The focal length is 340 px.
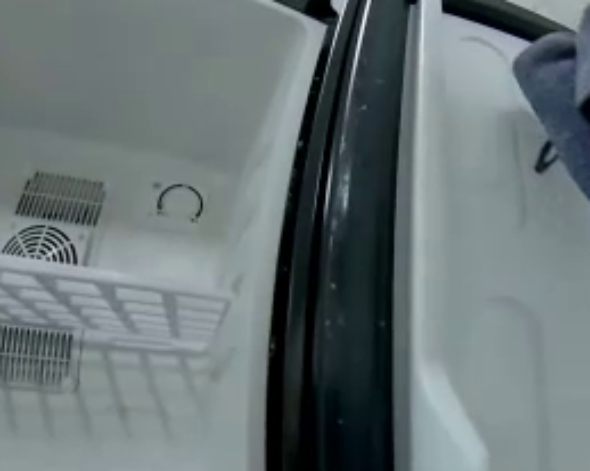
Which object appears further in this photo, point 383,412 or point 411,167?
point 411,167

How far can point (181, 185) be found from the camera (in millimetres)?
404

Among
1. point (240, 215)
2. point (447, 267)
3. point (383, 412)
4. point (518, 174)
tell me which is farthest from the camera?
point (240, 215)

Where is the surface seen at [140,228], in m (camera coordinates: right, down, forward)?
(-0.154, -0.011, 0.375)

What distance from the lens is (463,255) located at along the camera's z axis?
0.126 m

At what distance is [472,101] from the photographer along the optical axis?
165 mm

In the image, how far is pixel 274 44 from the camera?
0.273 metres

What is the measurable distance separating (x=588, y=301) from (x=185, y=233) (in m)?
0.363

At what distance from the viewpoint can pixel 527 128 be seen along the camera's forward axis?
15.8 centimetres

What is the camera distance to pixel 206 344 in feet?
1.100

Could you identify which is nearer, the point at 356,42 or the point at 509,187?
the point at 509,187

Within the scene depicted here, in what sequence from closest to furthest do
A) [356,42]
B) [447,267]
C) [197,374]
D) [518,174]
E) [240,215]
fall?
1. [447,267]
2. [518,174]
3. [356,42]
4. [240,215]
5. [197,374]

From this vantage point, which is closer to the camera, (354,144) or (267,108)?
(354,144)

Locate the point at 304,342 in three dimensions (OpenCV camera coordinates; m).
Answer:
(0.002, 0.036, 0.119)

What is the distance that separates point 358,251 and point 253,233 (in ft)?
0.277

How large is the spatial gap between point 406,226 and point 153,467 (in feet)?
1.023

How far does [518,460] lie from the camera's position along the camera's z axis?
0.093 m

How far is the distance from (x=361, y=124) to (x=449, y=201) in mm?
51

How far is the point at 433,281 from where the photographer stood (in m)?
0.114

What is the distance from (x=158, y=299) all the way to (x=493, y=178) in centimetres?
19.2

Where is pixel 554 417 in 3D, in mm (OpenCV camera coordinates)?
(99, 70, 96)

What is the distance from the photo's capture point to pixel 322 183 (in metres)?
0.145

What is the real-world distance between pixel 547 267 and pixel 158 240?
1.150 ft
